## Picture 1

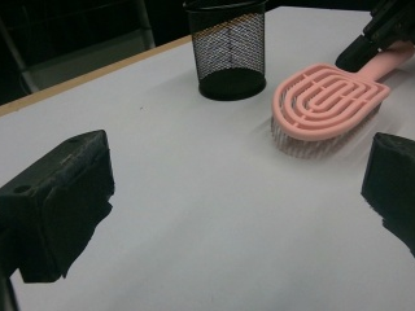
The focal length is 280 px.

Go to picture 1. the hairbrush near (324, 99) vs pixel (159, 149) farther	pixel (159, 149)
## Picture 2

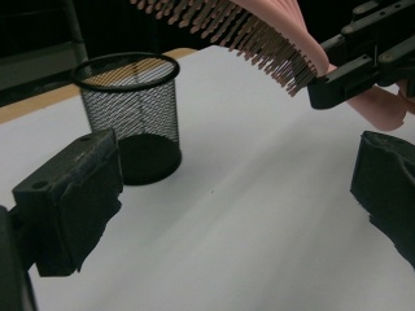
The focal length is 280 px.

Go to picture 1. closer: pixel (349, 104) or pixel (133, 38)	pixel (349, 104)
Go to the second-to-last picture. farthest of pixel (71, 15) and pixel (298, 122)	pixel (71, 15)
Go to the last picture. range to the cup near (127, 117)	226 mm
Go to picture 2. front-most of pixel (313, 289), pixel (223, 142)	pixel (313, 289)
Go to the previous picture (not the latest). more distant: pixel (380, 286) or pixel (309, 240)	pixel (309, 240)
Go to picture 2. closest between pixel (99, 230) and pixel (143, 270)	pixel (99, 230)
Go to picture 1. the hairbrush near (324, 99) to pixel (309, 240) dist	121 mm
